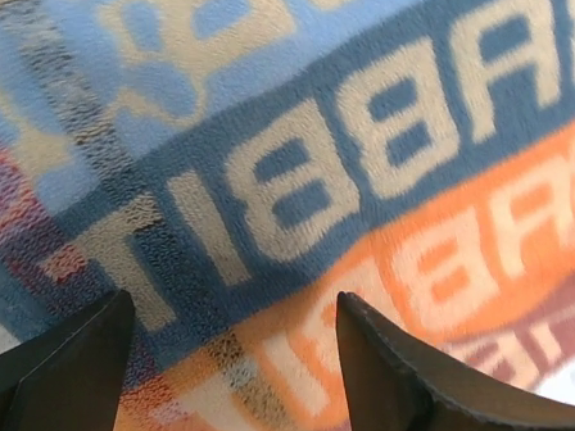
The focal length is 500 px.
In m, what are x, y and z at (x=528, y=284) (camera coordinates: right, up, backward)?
(0.095, -0.027, -0.203)

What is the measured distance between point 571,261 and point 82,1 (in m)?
0.20

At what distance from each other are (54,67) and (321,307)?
0.11m

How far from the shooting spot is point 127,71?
0.13 meters

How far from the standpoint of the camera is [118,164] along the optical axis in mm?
133

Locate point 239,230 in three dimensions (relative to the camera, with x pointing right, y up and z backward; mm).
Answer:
(-15, -5, -152)

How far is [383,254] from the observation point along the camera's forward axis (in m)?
0.17

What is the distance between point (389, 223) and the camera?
0.556 ft

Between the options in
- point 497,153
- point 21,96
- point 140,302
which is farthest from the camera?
point 497,153

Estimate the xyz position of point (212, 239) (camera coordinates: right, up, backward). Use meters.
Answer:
(-0.023, -0.007, -0.150)

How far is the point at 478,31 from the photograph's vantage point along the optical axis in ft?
0.51

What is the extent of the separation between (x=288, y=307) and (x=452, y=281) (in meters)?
0.07

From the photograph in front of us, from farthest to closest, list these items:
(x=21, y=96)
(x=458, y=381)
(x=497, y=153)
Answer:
(x=497, y=153)
(x=21, y=96)
(x=458, y=381)

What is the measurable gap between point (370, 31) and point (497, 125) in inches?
2.24

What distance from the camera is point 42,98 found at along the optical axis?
0.397 feet

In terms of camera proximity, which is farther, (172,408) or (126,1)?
(172,408)

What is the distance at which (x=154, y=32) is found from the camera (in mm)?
125

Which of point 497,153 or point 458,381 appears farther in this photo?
point 497,153

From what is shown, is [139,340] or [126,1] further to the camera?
[139,340]

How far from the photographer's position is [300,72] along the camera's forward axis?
141 millimetres

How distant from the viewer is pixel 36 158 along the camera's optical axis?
12.5cm

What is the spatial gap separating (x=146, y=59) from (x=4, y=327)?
0.281ft

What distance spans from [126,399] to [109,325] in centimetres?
5.1
